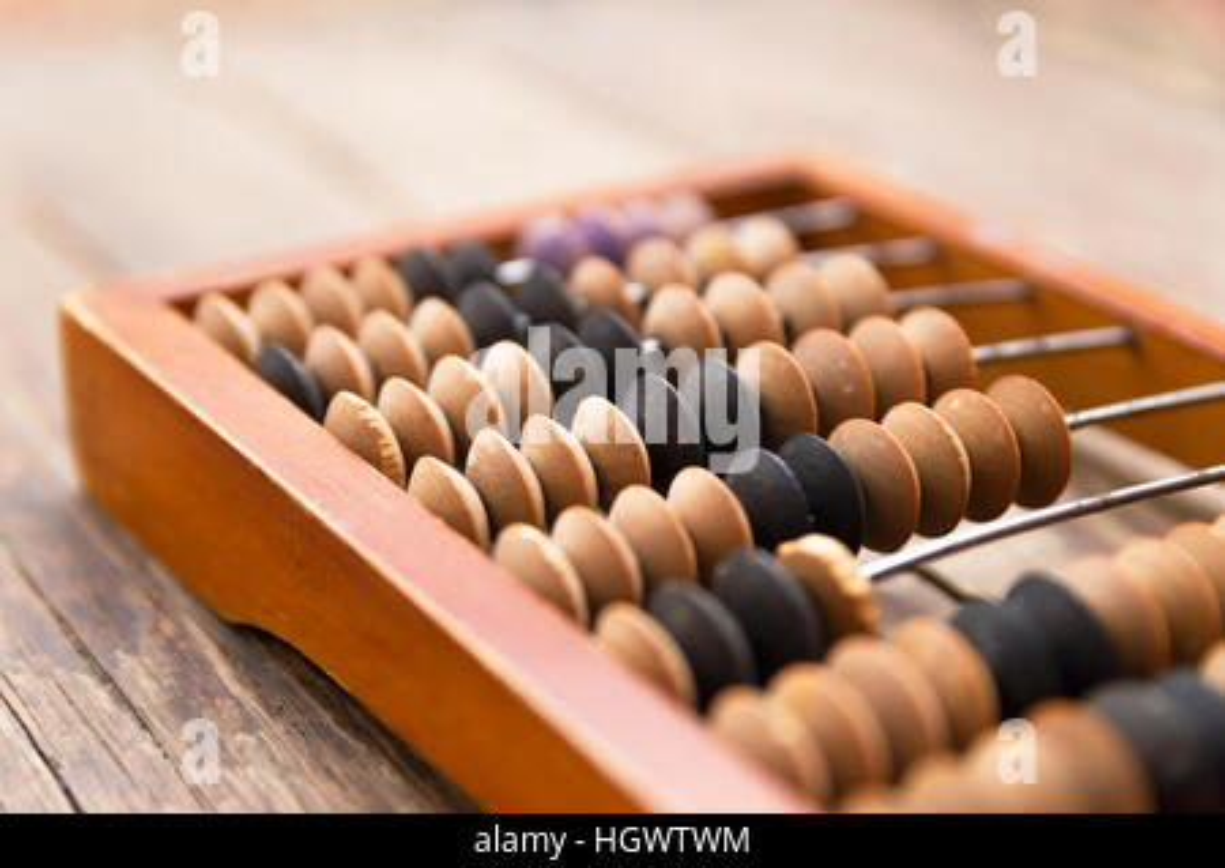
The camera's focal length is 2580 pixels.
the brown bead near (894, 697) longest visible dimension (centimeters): 2
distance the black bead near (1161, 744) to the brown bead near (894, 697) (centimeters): 4
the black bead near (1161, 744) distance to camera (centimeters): 36
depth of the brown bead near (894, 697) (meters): 0.38
